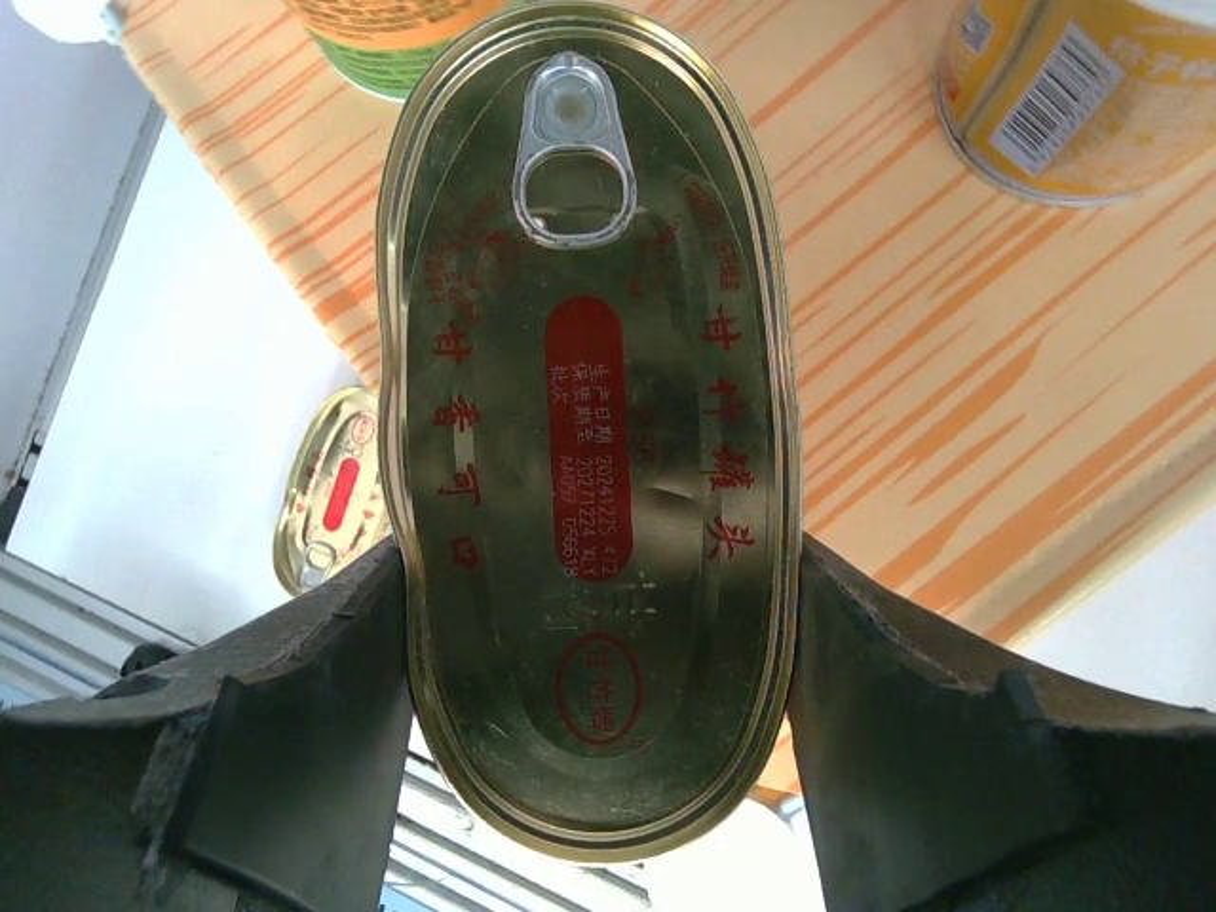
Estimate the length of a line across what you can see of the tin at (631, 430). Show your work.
Physical span ≈ 7.0 cm
Edge pixels: (382, 439), (799, 425)
Apparent span = √((799 − 382)² + (439 − 425)²) = 417 px
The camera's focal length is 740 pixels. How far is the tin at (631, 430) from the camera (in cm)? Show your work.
Distance = focal length × physical span / apparent span = 740 × 7.0 / 417 = 12.4 cm
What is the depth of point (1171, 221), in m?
0.170
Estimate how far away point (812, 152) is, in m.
0.185
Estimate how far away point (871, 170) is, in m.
0.182
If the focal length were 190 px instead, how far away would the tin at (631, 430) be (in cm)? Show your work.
Distance = focal length × physical span / apparent span = 190 × 7.0 / 417 = 3.2 cm
